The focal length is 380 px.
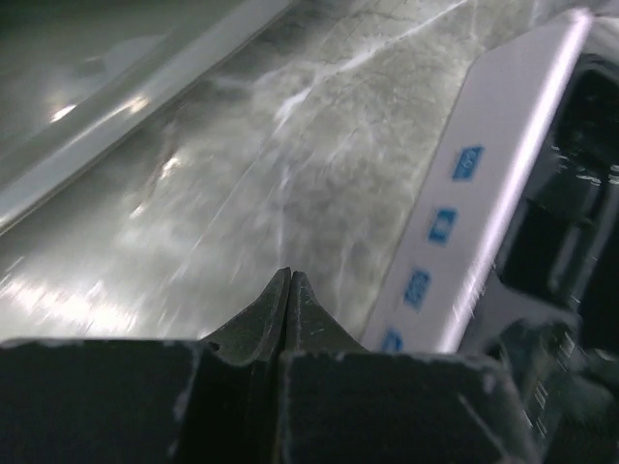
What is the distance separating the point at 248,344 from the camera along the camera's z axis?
0.08 meters

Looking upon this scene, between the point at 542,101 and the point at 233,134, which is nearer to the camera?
the point at 542,101

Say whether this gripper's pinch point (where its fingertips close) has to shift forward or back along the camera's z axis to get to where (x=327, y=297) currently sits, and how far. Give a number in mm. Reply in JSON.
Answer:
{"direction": "forward", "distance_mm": 40}

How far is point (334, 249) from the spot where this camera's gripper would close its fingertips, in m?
0.04

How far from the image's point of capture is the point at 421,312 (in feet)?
0.51

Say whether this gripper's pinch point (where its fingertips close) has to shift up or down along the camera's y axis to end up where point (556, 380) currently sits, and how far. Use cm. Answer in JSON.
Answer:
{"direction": "down", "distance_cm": 4.7}

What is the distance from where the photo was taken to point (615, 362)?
0.578 ft

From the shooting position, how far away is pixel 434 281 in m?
0.15

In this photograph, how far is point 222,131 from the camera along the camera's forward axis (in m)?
0.17

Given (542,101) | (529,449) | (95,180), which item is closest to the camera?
(529,449)

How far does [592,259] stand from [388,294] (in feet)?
0.29

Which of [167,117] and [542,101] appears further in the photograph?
[167,117]

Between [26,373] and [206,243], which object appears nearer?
[26,373]

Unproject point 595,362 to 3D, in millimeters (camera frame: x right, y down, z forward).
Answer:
(132, 59, 172)

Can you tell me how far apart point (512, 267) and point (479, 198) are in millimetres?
31

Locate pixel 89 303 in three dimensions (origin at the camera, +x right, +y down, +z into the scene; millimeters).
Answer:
(-94, 30, 162)

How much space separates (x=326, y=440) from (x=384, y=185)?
16.9 cm

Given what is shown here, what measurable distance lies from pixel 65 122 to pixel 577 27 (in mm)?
194

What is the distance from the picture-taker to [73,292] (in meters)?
0.16

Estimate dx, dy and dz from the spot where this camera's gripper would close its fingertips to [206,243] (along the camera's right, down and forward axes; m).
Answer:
(-0.040, -0.014, 0.022)

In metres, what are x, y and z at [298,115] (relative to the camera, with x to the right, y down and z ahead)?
(-0.004, -0.055, 0.174)

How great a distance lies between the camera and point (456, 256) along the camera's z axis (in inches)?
5.77

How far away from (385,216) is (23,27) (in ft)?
0.56

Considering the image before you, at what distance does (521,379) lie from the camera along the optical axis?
159mm

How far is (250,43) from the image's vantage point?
0.16 metres

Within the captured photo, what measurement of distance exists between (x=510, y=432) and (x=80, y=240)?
6.72 inches

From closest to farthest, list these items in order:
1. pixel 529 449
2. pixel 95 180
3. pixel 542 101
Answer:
pixel 529 449
pixel 542 101
pixel 95 180
